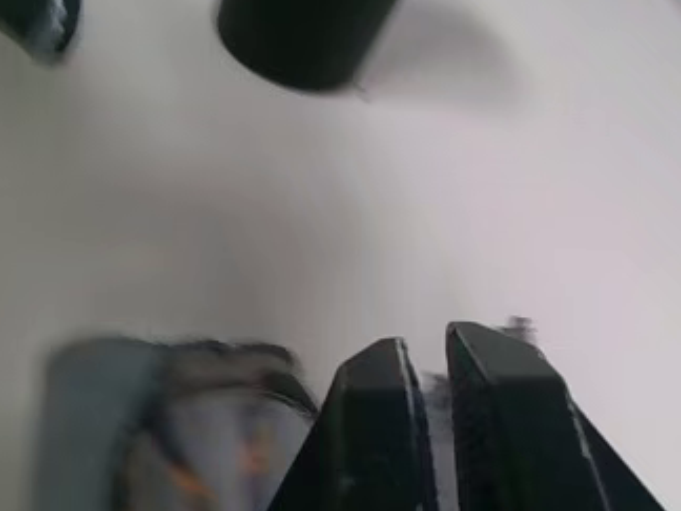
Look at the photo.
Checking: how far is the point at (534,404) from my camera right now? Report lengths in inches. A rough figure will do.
Around 3 in.
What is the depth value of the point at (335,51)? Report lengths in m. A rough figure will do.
It's about 0.30 m away.
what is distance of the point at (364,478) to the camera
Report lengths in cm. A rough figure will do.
It's about 7 cm away.
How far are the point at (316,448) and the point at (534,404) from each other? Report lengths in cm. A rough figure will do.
Estimated: 2 cm.
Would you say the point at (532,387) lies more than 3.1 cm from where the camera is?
yes
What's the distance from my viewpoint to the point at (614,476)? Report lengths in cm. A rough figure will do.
Roughly 7 cm.
